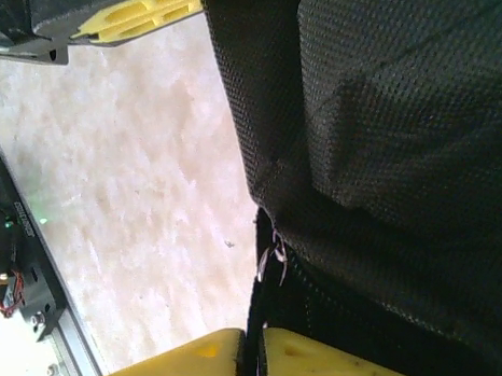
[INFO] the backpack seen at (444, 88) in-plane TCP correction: right by 2.3 cm, up by 6.1 cm
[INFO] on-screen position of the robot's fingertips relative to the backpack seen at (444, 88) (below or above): below
